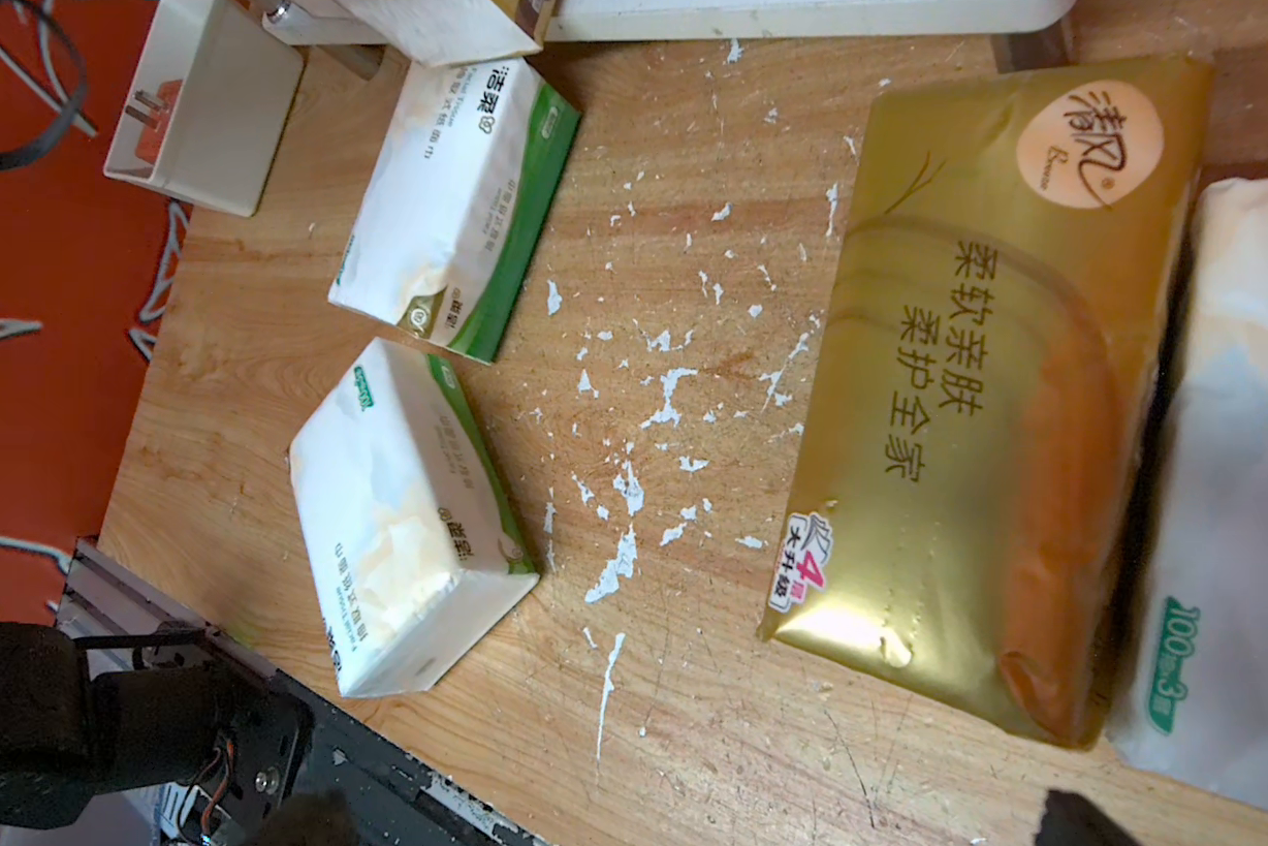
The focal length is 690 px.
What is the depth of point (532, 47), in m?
0.309
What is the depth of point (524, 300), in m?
0.375
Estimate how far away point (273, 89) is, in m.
0.557
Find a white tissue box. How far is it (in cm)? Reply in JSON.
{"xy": [423, 569], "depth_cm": 29.3}
